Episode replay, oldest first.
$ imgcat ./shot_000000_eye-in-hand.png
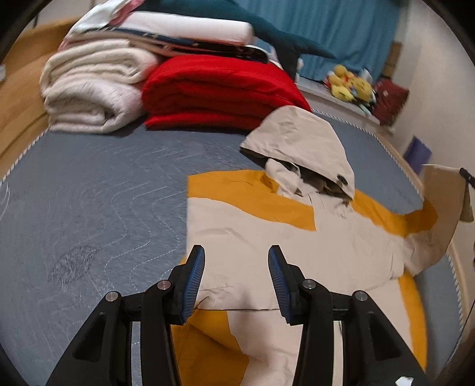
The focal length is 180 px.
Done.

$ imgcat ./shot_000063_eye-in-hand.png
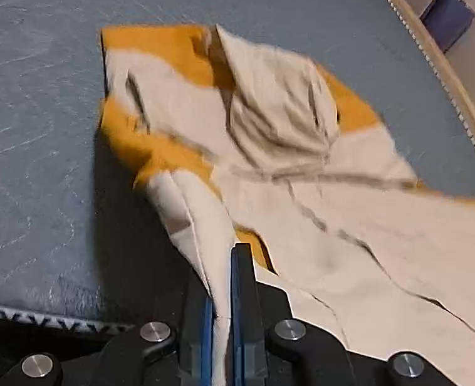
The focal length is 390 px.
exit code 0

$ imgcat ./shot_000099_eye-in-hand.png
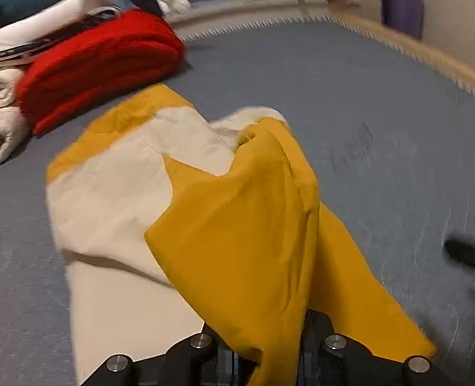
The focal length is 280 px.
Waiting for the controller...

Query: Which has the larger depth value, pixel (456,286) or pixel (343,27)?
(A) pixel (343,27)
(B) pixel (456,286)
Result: (A)
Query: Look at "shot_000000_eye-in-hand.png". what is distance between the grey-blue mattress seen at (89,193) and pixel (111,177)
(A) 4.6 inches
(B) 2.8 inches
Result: (B)
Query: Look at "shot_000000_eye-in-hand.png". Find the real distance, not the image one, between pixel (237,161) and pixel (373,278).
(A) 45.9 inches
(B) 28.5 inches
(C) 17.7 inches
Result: (C)
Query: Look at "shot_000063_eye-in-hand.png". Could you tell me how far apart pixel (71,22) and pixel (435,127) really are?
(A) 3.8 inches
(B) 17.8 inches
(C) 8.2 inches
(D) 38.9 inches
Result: (D)
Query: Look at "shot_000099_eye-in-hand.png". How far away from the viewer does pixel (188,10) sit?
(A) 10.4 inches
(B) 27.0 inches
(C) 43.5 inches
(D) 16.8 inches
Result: (C)
